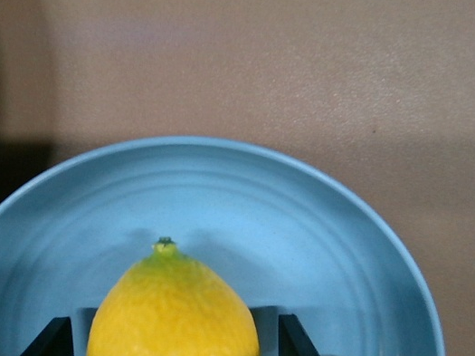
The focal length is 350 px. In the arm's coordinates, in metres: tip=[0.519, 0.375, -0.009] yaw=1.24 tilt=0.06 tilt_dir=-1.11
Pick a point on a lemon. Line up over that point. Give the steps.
Lemon: pixel (174, 342)
Where the gripper would land: (176, 320)
Gap right in the picture: about 0.005 m
Gap up in the picture: about 0.027 m (measured parallel to the ground, though from here the point appears below the landing spot)
Picture right, in the arm's axes = (cos(yaw), sin(yaw)) = (cos(1.24), sin(1.24)) = (0.325, 0.946)
Picture up, in the arm's axes = (-sin(yaw), cos(yaw)) = (-0.946, 0.325)
Move = gap right * picture right + gap up * picture up = 0.005 * (0.325, 0.946) + 0.027 * (-0.946, 0.325) = (-0.024, 0.014) m
Goal = tip + move = (0.519, 0.375) + (-0.024, 0.014) = (0.495, 0.389) m
Distance to move = sqrt((-0.024)^2 + 0.014^2) = 0.028 m
Already lined up (within 0.02 m)? 0.028 >= 0.02, so no
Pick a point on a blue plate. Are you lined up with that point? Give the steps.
Blue plate: pixel (300, 247)
Where the gripper would land: (176, 320)
Gap right in the picture: about 0.053 m
Gap up in the picture: about 0.040 m
Picture right, in the arm's axes = (cos(yaw), sin(yaw)) = (cos(1.24), sin(1.24)) = (0.325, 0.946)
Picture up, in the arm's axes = (-sin(yaw), cos(yaw)) = (-0.946, 0.325)
Move = gap right * picture right + gap up * picture up = 0.053 * (0.325, 0.946) + 0.040 * (-0.946, 0.325) = (-0.021, 0.063) m
Goal = tip + move = (0.519, 0.375) + (-0.021, 0.063) = (0.498, 0.438) m
Distance to move = sqrt((-0.021)^2 + 0.063^2) = 0.066 m
Lined up (within 0.02 m)? 0.066 >= 0.02, so no
